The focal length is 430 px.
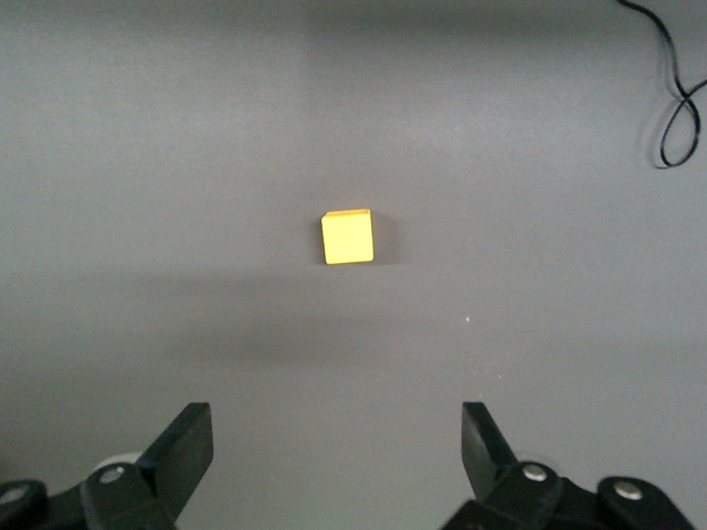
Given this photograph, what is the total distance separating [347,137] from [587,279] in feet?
1.066

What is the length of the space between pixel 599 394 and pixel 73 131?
2.307 feet

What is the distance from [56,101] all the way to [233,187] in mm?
216

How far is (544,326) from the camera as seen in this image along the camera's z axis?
0.516m

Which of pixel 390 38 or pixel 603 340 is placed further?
pixel 603 340

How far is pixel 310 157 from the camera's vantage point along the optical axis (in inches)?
18.81

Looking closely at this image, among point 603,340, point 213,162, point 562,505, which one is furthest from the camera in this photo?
point 603,340

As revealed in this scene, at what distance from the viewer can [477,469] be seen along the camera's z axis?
0.127m

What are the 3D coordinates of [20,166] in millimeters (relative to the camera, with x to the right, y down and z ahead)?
(-389, -116, 490)

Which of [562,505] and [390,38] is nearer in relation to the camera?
[562,505]

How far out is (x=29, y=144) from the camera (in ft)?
1.587

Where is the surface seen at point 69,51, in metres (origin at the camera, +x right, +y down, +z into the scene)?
(-0.312, -0.234, 0.460)

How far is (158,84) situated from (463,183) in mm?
354

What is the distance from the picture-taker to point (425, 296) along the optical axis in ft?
1.679

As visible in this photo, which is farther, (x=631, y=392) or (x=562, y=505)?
(x=631, y=392)

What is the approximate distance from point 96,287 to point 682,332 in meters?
0.716

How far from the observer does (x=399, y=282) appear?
508 millimetres

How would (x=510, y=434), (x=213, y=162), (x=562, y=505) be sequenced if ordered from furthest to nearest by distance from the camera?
(x=510, y=434) > (x=213, y=162) > (x=562, y=505)

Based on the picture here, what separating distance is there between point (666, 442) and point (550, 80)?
47.8 centimetres

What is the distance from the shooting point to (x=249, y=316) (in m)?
0.524

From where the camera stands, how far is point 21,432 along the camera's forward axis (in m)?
0.572

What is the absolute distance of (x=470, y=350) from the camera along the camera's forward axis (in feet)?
1.726

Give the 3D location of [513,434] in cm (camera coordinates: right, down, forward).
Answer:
(20.3, 21.8, 55.1)
